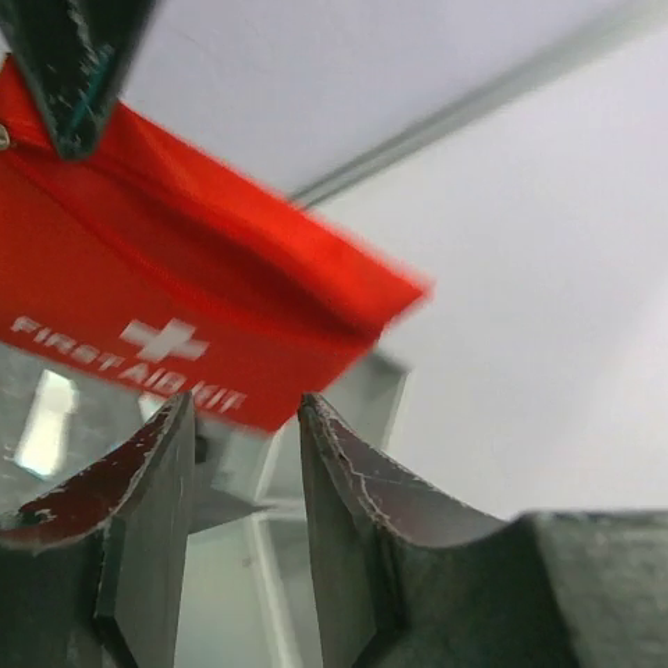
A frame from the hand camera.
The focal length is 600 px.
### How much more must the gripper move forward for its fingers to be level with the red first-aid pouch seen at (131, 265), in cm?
around 9.2 cm

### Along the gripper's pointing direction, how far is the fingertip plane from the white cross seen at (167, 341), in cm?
around 8.7 cm

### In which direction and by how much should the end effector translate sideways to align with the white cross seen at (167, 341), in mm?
left 37 mm

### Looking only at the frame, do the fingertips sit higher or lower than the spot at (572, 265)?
lower

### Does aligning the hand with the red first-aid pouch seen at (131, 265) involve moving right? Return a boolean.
false

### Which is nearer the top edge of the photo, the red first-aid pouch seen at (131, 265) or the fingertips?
the red first-aid pouch seen at (131, 265)

